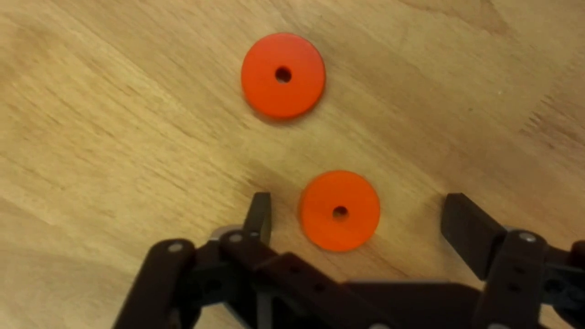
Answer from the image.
What's the distance from my viewpoint to the small red-orange disc at (283,66)? -> 14.4 cm
How far is the wooden board from where the picture was taken? -> 15.4 cm
What's the grasp width for the small red-orange disc at (283,66)? -> 3.6 cm
